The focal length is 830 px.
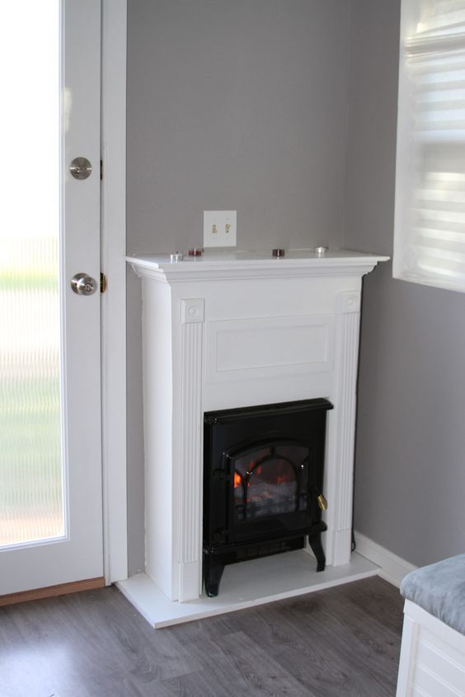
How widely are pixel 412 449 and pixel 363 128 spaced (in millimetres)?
1048

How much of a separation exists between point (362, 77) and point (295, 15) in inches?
11.5

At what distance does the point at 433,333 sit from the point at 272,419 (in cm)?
55

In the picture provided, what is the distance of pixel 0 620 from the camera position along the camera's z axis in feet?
7.94

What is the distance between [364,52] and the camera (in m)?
2.68

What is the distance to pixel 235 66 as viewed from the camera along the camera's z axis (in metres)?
2.54

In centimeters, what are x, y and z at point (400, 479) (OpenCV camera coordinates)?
(54, 42, 267)

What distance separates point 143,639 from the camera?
2.33 metres

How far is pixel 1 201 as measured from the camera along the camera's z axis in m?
2.32

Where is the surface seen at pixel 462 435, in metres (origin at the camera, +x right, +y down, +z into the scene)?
(0.66, 0.25, 2.41)

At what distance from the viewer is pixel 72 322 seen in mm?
2457

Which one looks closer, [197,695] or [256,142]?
[197,695]

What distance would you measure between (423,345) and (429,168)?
0.53 m

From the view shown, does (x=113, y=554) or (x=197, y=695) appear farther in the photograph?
(x=113, y=554)

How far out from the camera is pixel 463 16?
2262 millimetres

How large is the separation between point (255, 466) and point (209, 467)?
0.15 m

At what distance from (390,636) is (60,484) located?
1.07 metres

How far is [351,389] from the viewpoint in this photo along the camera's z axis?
8.80ft

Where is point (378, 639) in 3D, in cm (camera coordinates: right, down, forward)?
(41, 82, 235)

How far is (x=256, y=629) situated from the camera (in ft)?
7.86
